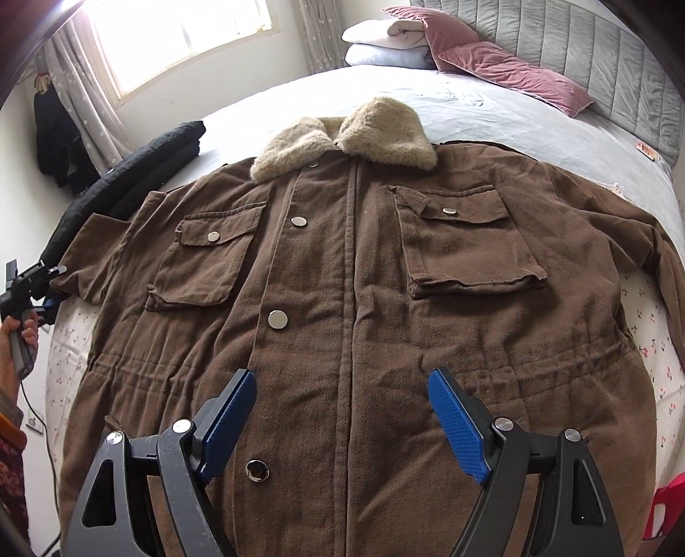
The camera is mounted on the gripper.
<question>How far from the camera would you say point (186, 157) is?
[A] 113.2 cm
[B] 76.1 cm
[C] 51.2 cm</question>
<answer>[C] 51.2 cm</answer>
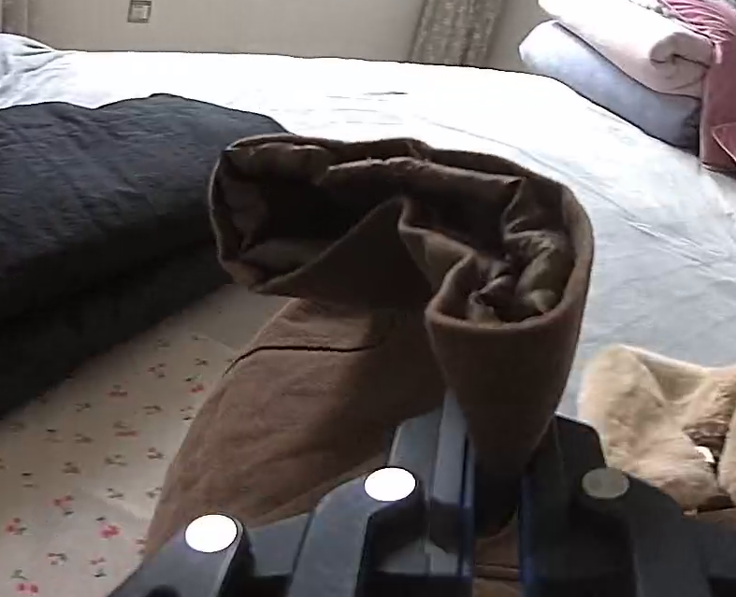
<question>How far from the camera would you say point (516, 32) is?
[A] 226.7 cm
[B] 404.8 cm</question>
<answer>[A] 226.7 cm</answer>
